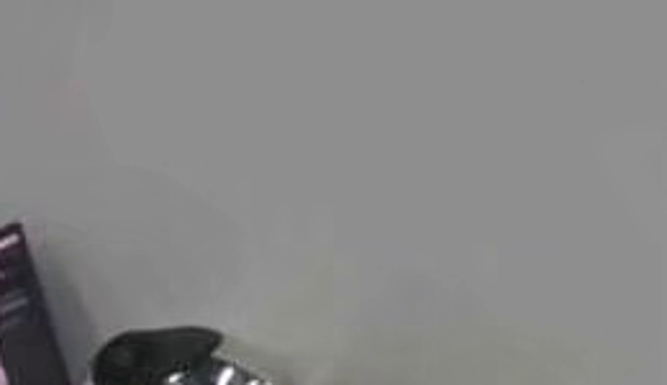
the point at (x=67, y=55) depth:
898 mm
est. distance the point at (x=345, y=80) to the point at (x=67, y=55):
289 mm
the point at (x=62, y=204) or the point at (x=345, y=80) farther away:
the point at (x=62, y=204)
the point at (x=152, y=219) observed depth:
883 mm
